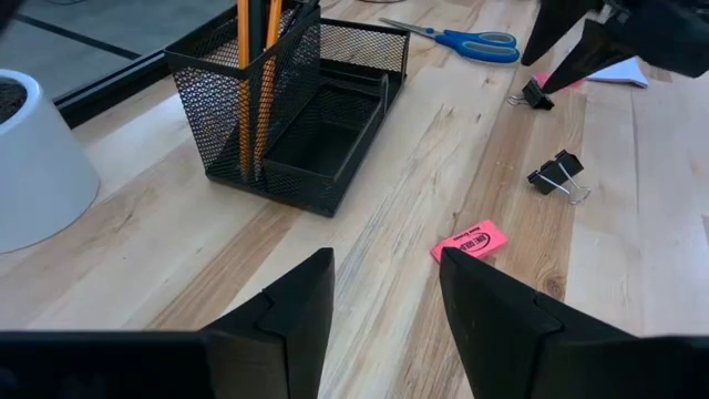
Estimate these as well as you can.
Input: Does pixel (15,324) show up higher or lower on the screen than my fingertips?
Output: Lower
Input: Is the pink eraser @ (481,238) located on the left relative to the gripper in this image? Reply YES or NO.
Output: NO
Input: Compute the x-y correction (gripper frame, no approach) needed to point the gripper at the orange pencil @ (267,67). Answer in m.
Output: Left by 0.064 metres / up by 0.059 metres
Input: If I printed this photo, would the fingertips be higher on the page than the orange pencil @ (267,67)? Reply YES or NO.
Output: NO
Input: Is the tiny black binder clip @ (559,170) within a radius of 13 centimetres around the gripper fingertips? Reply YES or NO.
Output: NO
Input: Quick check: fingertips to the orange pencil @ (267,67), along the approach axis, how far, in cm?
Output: 13.4 centimetres
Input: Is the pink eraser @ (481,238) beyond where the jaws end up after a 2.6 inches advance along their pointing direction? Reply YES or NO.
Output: YES
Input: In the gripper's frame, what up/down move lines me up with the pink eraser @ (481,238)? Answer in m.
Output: Down by 0.048 metres
